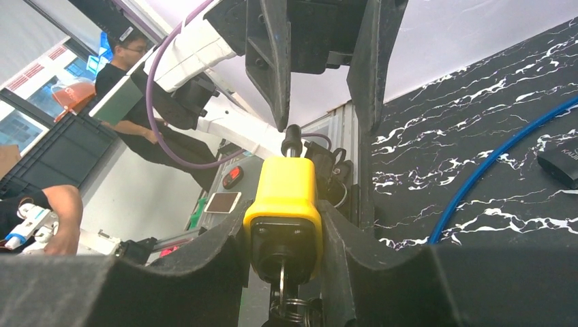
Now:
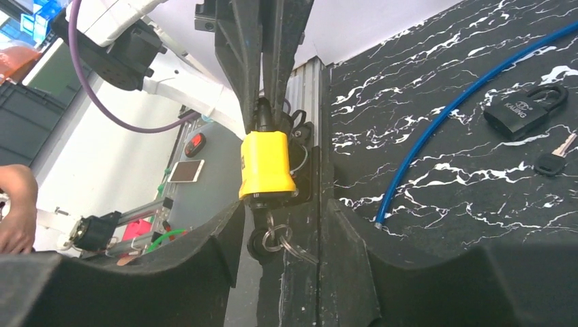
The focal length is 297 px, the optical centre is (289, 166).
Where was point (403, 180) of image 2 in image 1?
[450, 223]
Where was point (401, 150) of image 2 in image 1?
[447, 193]
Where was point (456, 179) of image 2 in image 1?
[509, 226]
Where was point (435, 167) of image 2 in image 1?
[485, 212]
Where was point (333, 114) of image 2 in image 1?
[373, 154]
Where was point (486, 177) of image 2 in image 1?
[544, 225]
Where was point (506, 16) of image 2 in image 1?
[556, 63]
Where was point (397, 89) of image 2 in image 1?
[440, 131]
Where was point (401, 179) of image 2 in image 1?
[447, 222]
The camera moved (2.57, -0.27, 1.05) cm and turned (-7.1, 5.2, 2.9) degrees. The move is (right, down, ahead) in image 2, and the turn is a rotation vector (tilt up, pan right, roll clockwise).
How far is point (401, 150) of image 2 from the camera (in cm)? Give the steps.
Same point in image 1: (447, 193)
Lens distortion: small
Without the rotation = (447, 193) rotated by (7.1, -5.2, -2.9) degrees = (414, 149)
Disparity in x = 414 - 401 = 13 px
Pixels from centre = 414 - 289 = 125 px
Depth = (focal length * move right - pixels from centre * move ahead) / disparity = (297 * 2.57 - 125 * 1.05) / 13 = (763.29 - 131.25) / 13 = 632.04 / 13 = 48.6 cm
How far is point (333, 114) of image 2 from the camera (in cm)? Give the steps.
Same point in image 1: (373, 154)
Lens distortion: small
Without the rotation = (373, 154) rotated by (7.1, -5.2, -2.9) degrees = (344, 114)
Disparity in x = 344 - 333 = 11 px
Pixels from centre = 344 - 289 = 55 px
Depth = (focal length * move right - pixels from centre * move ahead) / disparity = (297 * 2.57 - 55 * 1.05) / 11 = (763.29 - 57.75) / 11 = 705.54 / 11 = 64.1 cm
